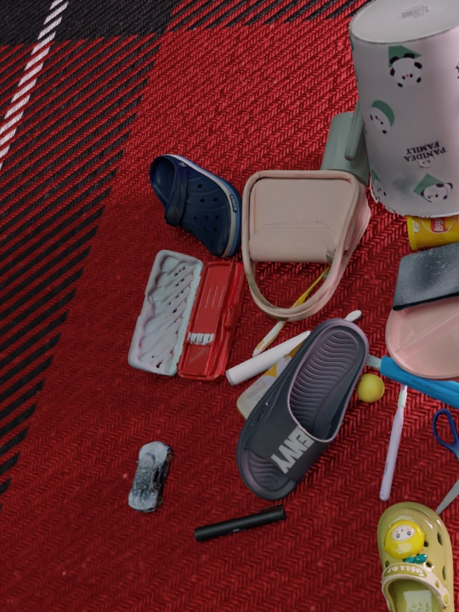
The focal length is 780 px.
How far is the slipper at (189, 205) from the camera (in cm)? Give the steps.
Edge pixels: (149, 169), (241, 232)
True span across the line of sight ≈ 18.2 cm
Span in the image = √((241 − 149)² + (232 − 169)²) = 112 px
Distance = focal length × true span ÷ span in the image = 780 × 18.2 ÷ 112 = 126.8 cm
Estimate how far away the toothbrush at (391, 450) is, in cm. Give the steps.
Edge pixels: (405, 385), (383, 501)
True span across the line of sight ≈ 15.9 cm
Span in the image = √((405 − 383)² + (501 − 385)²) = 118 px
Distance = focal length × true span ÷ span in the image = 780 × 15.9 ÷ 118 = 105.1 cm
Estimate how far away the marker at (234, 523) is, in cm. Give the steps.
Edge pixels: (194, 536), (285, 511)
True span across the line of sight ≈ 13.0 cm
Span in the image = √((285 − 194)² + (536 − 511)²) = 94 px
Distance = focal length × true span ÷ span in the image = 780 × 13.0 ÷ 94 = 107.9 cm
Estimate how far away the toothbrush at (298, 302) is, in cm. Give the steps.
Edge pixels: (329, 268), (253, 356)
True span across the line of sight ≈ 17.6 cm
Span in the image = √((329 − 253)² + (356 − 268)²) = 116 px
Distance = focal length × true span ÷ span in the image = 780 × 17.6 ÷ 116 = 118.3 cm
